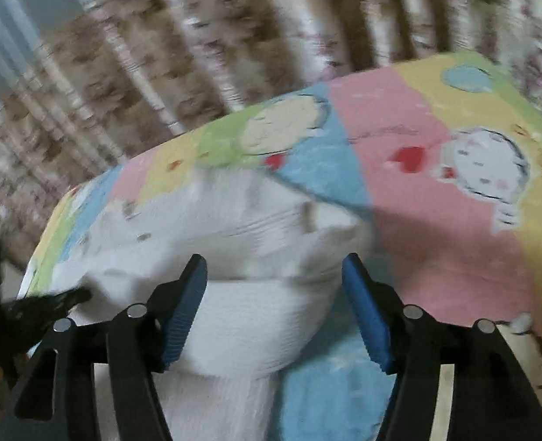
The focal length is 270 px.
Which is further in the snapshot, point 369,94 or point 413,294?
point 369,94

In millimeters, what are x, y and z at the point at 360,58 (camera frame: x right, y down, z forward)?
(207, -361, 510)

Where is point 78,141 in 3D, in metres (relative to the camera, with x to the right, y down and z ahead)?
(-0.658, -0.249, 0.720)

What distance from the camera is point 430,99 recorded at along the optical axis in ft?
0.92

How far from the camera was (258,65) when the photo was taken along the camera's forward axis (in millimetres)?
548

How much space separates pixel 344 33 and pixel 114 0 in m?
0.55

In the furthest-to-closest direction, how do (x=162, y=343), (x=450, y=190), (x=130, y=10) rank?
1. (x=130, y=10)
2. (x=450, y=190)
3. (x=162, y=343)

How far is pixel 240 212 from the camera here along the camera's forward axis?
0.28 m

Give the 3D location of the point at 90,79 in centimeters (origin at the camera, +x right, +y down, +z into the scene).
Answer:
(-50.4, -37.3, 54.8)

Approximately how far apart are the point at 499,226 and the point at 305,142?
24.1cm

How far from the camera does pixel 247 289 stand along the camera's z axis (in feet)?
0.67

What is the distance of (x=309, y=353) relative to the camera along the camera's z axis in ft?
0.59

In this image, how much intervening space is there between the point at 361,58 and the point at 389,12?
14.0cm

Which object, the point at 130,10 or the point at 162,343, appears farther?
the point at 130,10

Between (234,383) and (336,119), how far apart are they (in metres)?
0.32

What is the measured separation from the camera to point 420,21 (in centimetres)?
37.9

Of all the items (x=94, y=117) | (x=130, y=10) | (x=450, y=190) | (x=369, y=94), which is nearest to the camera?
(x=450, y=190)

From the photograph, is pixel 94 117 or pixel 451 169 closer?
pixel 451 169

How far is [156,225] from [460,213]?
344 millimetres

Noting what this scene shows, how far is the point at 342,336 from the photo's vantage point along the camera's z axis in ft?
0.58

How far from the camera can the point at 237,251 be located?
0.829ft

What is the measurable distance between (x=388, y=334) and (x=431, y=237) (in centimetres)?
15.2

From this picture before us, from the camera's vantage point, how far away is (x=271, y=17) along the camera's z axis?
482mm
